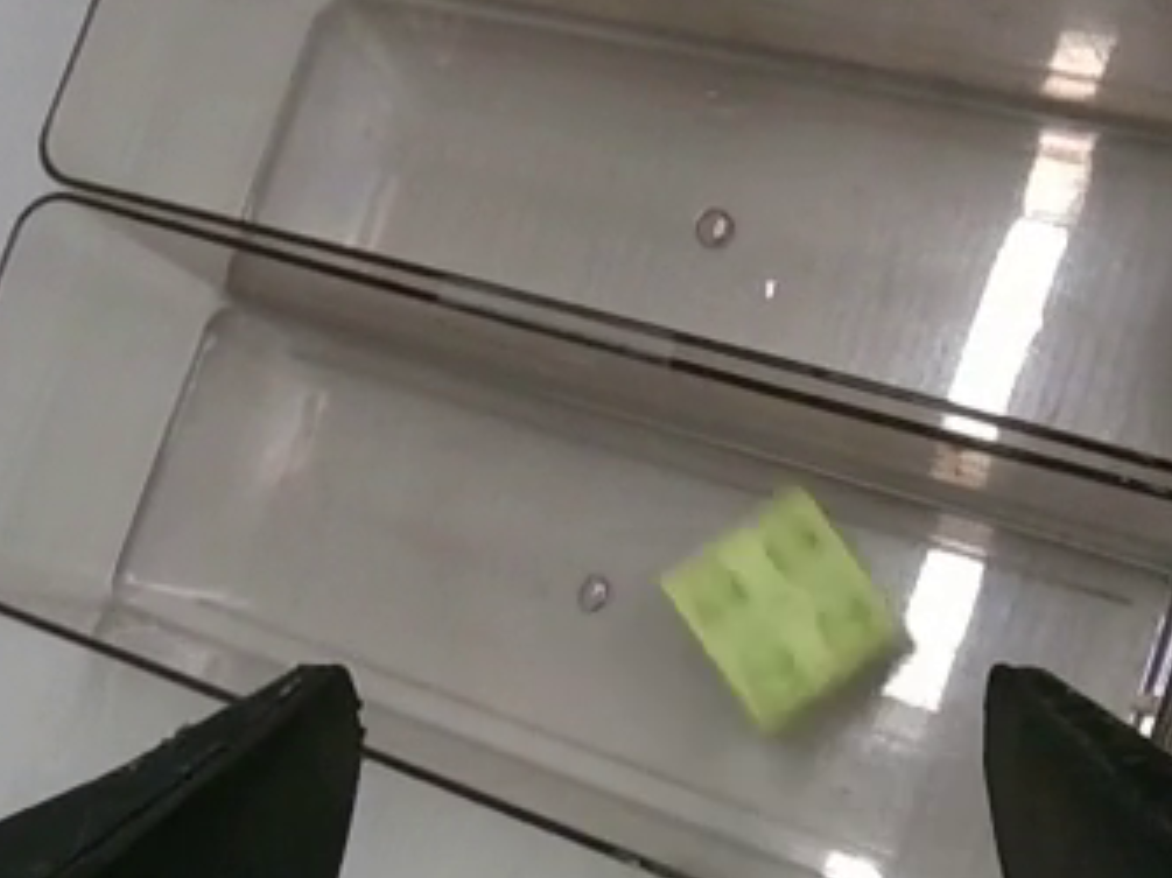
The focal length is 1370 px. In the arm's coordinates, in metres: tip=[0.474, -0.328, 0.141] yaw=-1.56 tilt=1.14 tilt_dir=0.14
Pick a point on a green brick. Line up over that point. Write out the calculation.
Green brick: pixel (778, 599)
Spot straight below the gripper: (853, 768)
Offset right in the image: about -0.010 m
Offset up in the image: about 0.029 m
Image right, in the arm's axes = (cos(yaw), sin(yaw)) = (cos(-1.56), sin(-1.56)) = (0.011, -1.000)
Image up, in the arm's axes = (-sin(yaw), cos(yaw)) = (1.000, 0.011)
Move = offset right * image right + offset up * image up = -0.010 * (0.011, -1.000) + 0.029 * (1.000, 0.011) = (0.029, 0.010) m
Target = tip + move = (0.474, -0.328) + (0.029, 0.010) = (0.503, -0.318) m
Distance to move = sqrt(0.029^2 + 0.010^2) = 0.031 m
Lined up already (within 0.02 m)? 0.031 >= 0.02, so no
